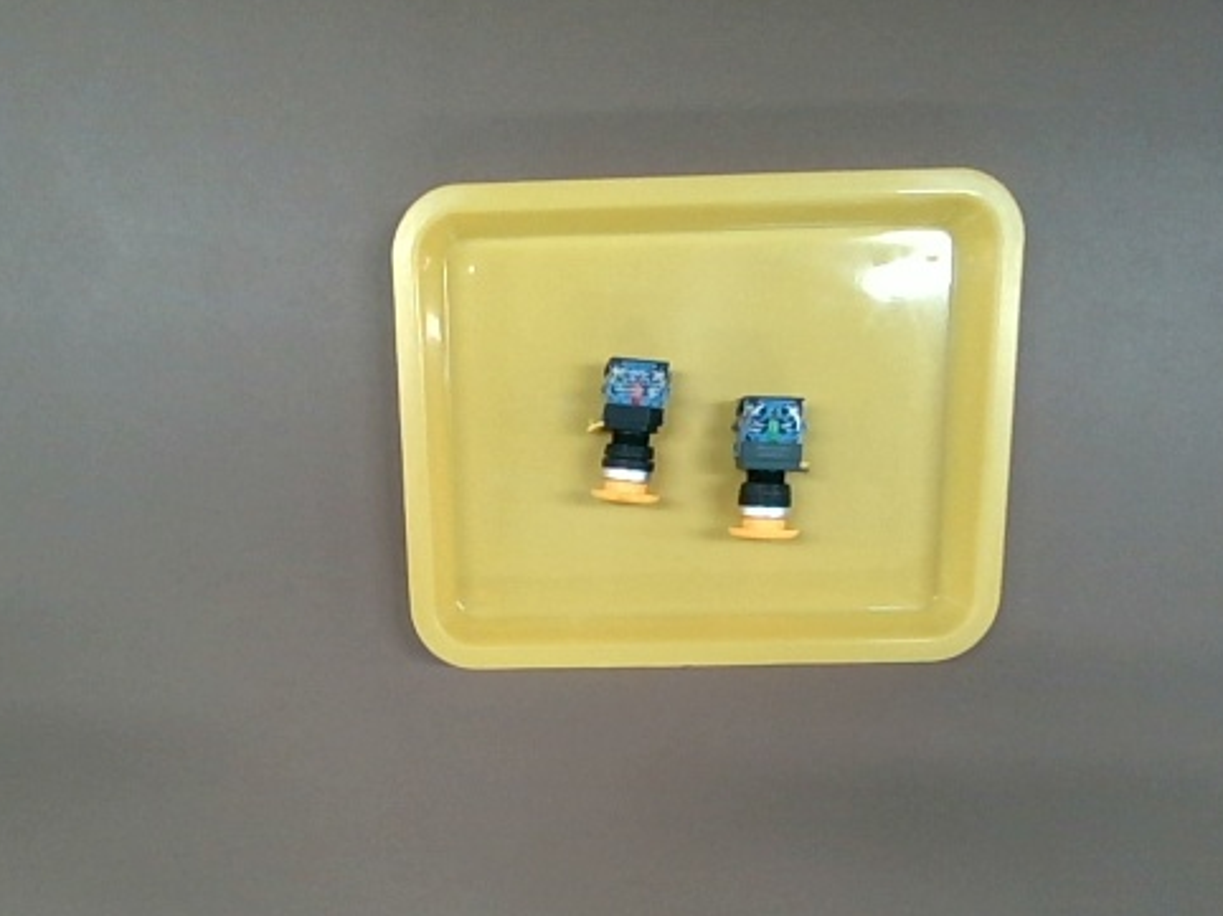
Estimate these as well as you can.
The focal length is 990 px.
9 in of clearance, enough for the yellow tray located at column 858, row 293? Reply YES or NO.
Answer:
NO
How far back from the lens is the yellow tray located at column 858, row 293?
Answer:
545 mm
